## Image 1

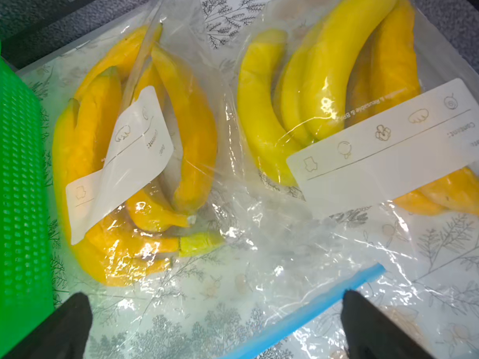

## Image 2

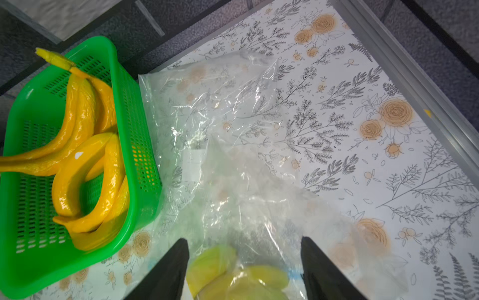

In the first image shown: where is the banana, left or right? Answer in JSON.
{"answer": "right"}
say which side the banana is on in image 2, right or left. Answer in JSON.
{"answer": "left"}
